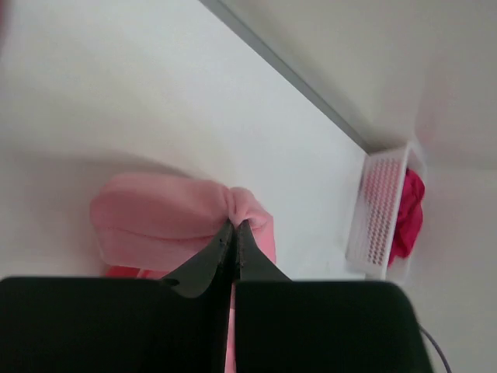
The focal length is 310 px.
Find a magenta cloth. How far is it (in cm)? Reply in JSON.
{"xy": [409, 219], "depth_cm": 79.1}
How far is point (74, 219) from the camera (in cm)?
26.1
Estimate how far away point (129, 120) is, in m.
0.288
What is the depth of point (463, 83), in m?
0.408
